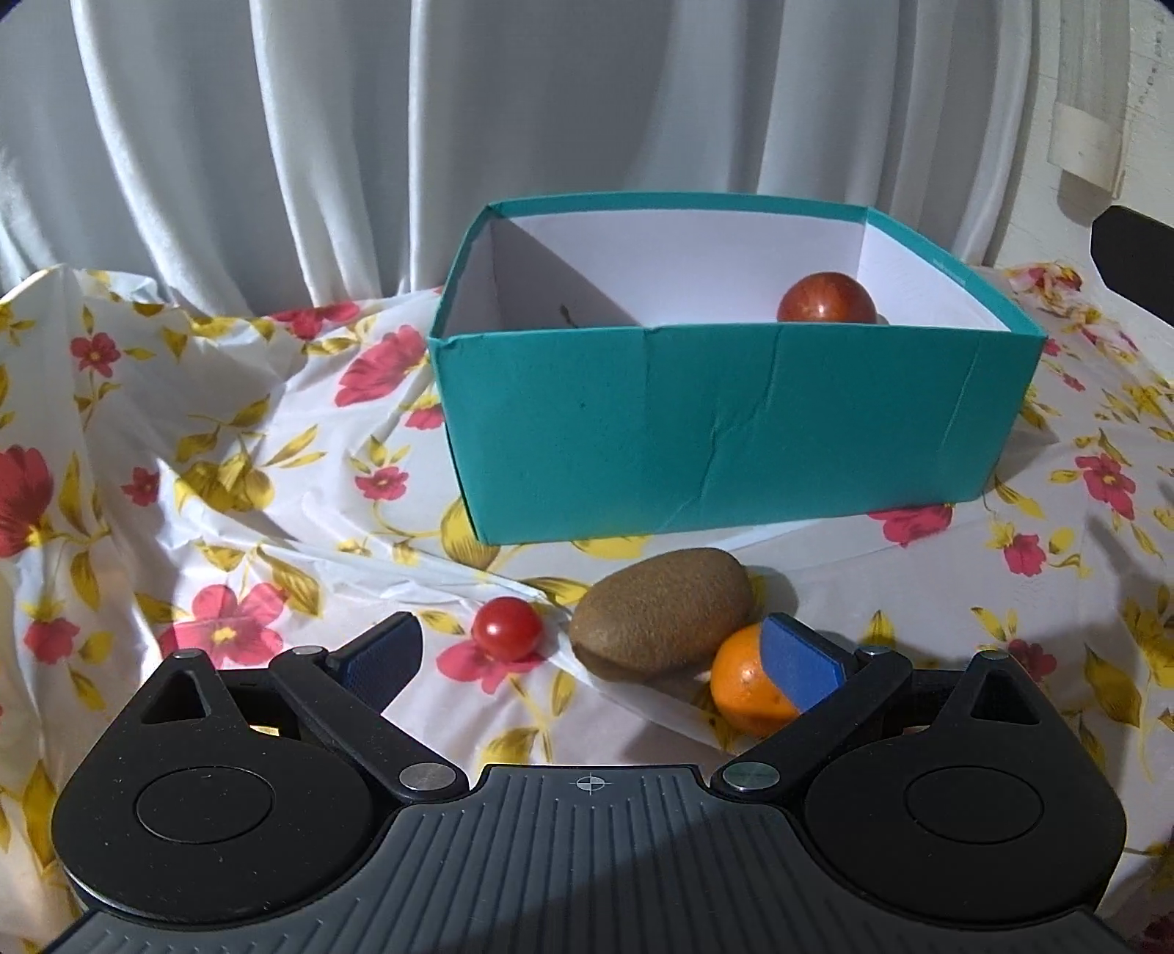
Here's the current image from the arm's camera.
If a cloth is pulled across the picture starting from the left edge, which gets covered first: the cherry tomato located at (507, 627) or the orange located at (748, 700)?
A) the cherry tomato B) the orange
=> A
If an object at the centre and the flowery cloth located at (238, 488) were listed from right to left, would the flowery cloth located at (238, 488) be listed after or before the centre object?
A) after B) before
=> A
If the image were rotated by four quarter turns, would the flowery cloth located at (238, 488) sit on the right or left?
A) right B) left
=> B
